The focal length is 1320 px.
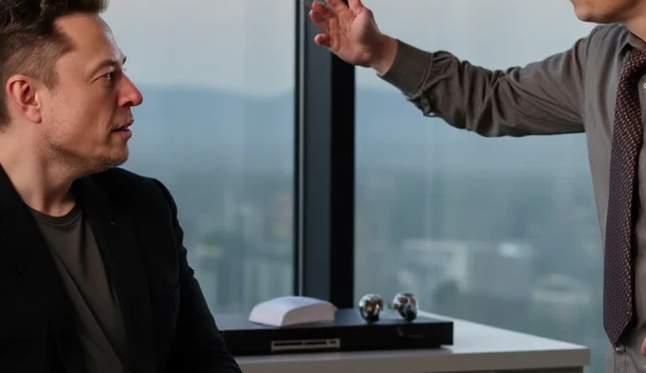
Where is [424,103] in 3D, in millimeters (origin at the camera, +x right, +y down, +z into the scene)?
(196, -161, 2554)

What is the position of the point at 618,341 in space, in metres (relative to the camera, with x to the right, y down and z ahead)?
(0.49, 0.26, 2.19)

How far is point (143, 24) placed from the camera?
10.8 feet

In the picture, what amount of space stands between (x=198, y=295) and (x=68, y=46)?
1.60ft

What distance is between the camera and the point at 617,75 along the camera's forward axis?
89.3 inches

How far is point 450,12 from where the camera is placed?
11.8 feet

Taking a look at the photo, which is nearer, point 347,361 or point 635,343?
point 635,343

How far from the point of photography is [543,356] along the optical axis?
2.96 m

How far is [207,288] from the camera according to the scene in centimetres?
339

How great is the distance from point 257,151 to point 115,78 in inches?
50.8

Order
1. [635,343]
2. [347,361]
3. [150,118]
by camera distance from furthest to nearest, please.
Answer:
[150,118] → [347,361] → [635,343]

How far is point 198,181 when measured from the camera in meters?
3.39

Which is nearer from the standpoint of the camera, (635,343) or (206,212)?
(635,343)

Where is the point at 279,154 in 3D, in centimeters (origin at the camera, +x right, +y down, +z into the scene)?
(-11, -8, 347)

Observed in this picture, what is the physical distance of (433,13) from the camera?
3564 mm

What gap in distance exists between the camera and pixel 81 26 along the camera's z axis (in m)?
2.16

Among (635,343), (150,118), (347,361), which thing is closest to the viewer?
(635,343)

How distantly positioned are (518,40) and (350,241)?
0.79 metres

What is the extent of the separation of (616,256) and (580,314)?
1648mm

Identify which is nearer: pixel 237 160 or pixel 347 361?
pixel 347 361

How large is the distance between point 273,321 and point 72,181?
863mm

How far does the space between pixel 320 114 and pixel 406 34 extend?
1.13 ft

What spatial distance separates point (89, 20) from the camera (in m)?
2.17
